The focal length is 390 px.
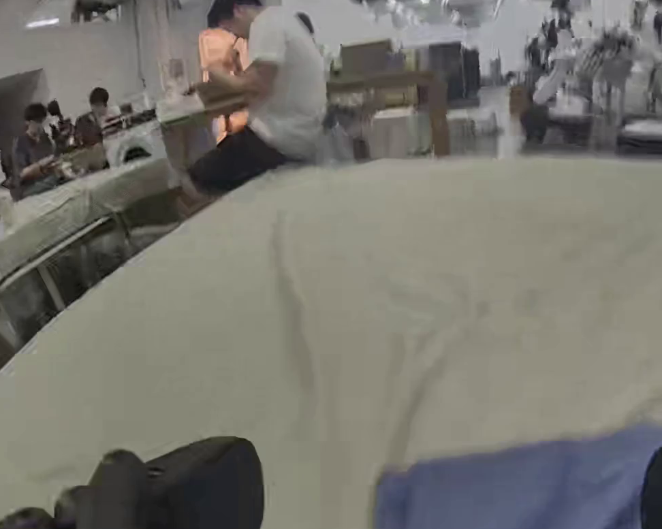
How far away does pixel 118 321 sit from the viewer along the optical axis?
57.2cm

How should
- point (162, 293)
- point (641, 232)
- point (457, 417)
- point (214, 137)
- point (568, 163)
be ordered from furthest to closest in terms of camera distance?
1. point (214, 137)
2. point (568, 163)
3. point (162, 293)
4. point (641, 232)
5. point (457, 417)

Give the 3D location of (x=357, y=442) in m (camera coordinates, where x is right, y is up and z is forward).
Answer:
(0.015, -0.142, 0.292)

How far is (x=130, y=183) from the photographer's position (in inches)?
66.14

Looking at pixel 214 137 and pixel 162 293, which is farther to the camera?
pixel 214 137

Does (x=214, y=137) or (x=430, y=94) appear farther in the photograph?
(x=214, y=137)

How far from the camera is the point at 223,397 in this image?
374 mm

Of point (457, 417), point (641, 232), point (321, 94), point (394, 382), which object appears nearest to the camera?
point (457, 417)

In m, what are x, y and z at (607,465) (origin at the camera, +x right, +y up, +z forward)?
(0.174, -0.139, 0.188)

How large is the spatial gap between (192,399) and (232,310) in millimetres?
165

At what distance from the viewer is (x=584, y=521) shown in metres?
0.163

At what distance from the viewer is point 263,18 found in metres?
1.392

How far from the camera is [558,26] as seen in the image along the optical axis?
8.645 ft

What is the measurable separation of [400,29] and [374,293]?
317.82 inches

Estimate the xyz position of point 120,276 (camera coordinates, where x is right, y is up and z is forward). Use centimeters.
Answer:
(-44.2, -2.2, 75.3)

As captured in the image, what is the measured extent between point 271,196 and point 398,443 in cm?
84.0

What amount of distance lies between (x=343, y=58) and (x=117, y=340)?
2039mm

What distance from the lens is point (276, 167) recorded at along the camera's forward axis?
1595 millimetres

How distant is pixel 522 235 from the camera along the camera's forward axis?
544 millimetres

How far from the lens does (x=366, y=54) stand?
199.7cm

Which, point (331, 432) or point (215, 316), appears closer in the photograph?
point (331, 432)

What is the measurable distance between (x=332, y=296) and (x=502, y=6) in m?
8.171

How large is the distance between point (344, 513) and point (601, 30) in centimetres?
328.3
